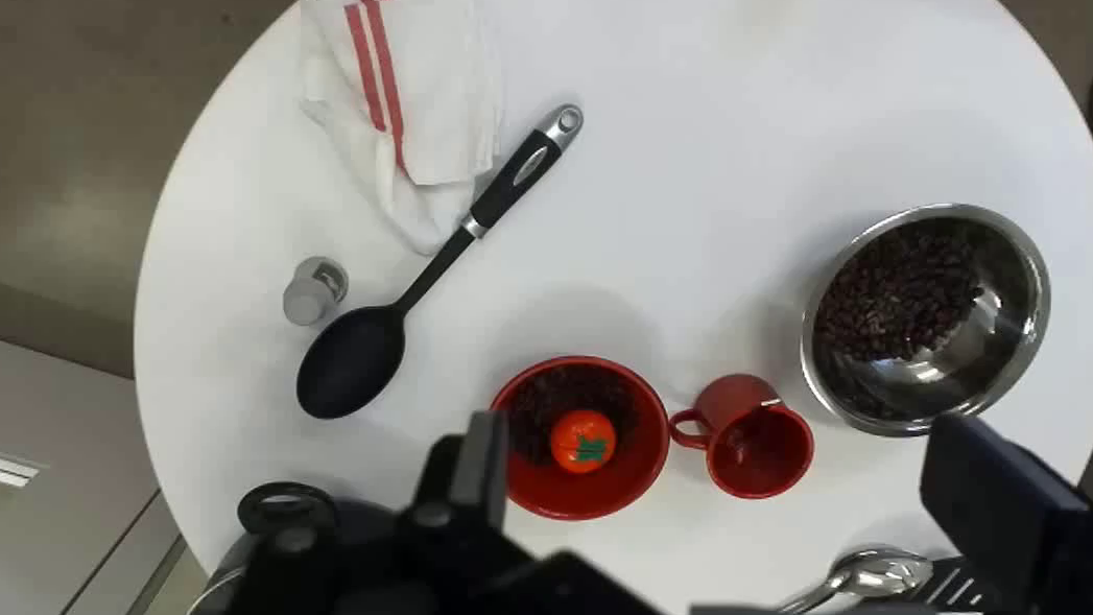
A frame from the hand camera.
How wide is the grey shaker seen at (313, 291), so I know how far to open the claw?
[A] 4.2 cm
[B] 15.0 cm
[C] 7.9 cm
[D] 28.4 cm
[A]

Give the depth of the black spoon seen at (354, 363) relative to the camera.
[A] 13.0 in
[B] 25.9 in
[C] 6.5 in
[B]

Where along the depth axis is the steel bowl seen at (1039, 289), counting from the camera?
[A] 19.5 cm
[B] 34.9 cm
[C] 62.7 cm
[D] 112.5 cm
[C]

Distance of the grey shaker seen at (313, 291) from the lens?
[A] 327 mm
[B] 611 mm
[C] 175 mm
[B]

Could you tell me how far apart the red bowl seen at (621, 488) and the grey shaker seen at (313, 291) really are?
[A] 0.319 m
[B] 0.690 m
[A]

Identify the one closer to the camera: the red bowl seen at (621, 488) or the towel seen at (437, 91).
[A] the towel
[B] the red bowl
[A]

